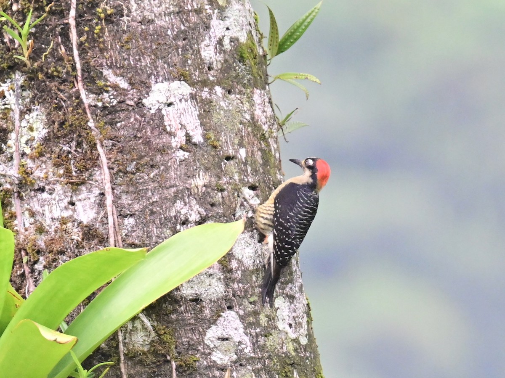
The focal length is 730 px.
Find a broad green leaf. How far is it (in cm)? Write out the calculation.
Location: (73, 285)
Edge pixels: (0, 338), (145, 249)
Size in the image = √((145 - 0)² + (338 - 249)²) = 170 px
Actual size ≈ 15.6 cm
Depth = focal length · actual size / size in the image = 730 · 15.6 / 170 = 67.0 cm
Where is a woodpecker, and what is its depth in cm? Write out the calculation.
Location: (289, 218)
Edge pixels: (263, 304), (313, 157)
Size in the image = √((313 - 263)² + (304 - 157)²) = 155 px
Actual size ≈ 19.3 cm
Depth = focal length · actual size / size in the image = 730 · 19.3 / 155 = 90.9 cm
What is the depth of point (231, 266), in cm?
78.4
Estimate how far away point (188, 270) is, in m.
0.677
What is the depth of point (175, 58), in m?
0.800
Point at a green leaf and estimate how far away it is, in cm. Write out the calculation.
Location: (148, 285)
Edge pixels: (49, 376), (242, 220)
Size in the image = √((242 - 49)² + (376 - 220)²) = 248 px
Actual size ≈ 23.3 cm
Depth = focal length · actual size / size in the image = 730 · 23.3 / 248 = 68.6 cm
